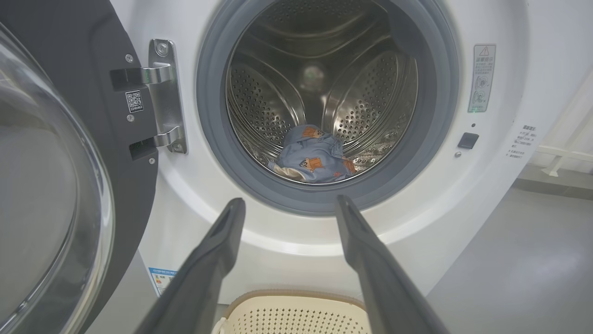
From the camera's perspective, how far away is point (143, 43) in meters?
0.23

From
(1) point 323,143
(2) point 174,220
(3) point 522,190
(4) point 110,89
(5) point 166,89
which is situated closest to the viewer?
(4) point 110,89

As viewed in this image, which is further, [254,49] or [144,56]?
[254,49]

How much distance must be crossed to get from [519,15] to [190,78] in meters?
0.34

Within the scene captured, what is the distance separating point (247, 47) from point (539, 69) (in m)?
0.48

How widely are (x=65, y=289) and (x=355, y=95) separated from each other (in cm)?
58.8

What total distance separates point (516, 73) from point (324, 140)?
0.30 meters

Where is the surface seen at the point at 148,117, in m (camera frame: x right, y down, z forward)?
(-0.153, -0.046, 0.231)

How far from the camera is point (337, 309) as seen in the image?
16.39 inches

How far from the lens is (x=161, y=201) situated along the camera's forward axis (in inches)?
12.95

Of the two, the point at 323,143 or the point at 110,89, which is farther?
the point at 323,143

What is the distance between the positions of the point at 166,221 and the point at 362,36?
514 mm

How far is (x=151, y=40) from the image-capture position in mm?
226

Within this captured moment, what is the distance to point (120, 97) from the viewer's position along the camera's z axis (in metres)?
0.20

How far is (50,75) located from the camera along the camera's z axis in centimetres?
14.1

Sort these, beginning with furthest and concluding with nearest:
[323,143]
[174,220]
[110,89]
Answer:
1. [323,143]
2. [174,220]
3. [110,89]

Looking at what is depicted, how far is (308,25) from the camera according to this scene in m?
0.46

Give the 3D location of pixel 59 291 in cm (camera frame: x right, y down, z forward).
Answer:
(-17.9, 9.8, 16.0)

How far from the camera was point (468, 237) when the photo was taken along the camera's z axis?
36.4 centimetres

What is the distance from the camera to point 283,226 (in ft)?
1.24

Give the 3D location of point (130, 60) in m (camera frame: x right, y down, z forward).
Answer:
(-0.146, -0.089, 0.193)

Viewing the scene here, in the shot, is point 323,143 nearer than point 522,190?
Yes

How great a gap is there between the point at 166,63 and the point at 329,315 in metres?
0.48
